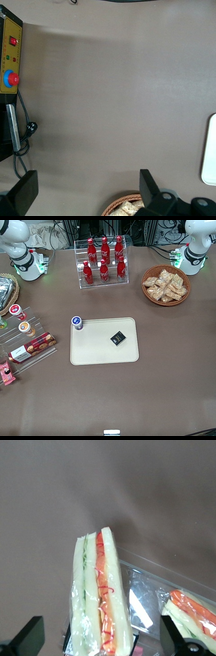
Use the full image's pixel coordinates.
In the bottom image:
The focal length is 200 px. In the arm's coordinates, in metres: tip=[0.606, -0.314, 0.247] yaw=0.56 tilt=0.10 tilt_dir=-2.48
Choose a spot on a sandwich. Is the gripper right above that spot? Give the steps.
Sandwich: at (99, 600)
Spot straight below the gripper: (109, 600)
Offset right in the picture ≈ -0.011 m
Offset up in the picture ≈ -0.001 m
Picture right, in the arm's axes = (cos(yaw), sin(yaw)) = (cos(0.56), sin(0.56)) = (0.847, 0.531)
Picture up, in the arm's axes = (-sin(yaw), cos(yaw)) = (-0.531, 0.847)
Move = offset right * picture right + offset up * picture up = -0.011 * (0.847, 0.531) + (-0.001) * (-0.531, 0.847) = (-0.009, -0.007) m
Goal = tip + move = (0.606, -0.314) + (-0.009, -0.007) = (0.597, -0.321) m
Length of the move = sqrt((-0.009)^2 + (-0.007)^2) = 0.011 m
Lined up (within 0.02 m)? 0.011 < 0.02, so yes
